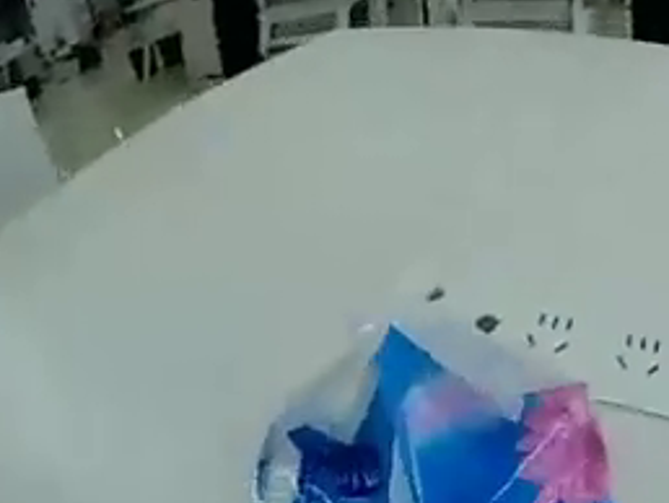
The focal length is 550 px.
distance between the blue tissue packet at <447, 488> and point <187, 203>: 36.7 cm
Euclidean point <509, 180>–point <283, 32>: 254.7 cm
viewer distance to the blue tissue packet at <447, 488>: 10.4 cm
point <187, 203> camera depth: 43.1 cm
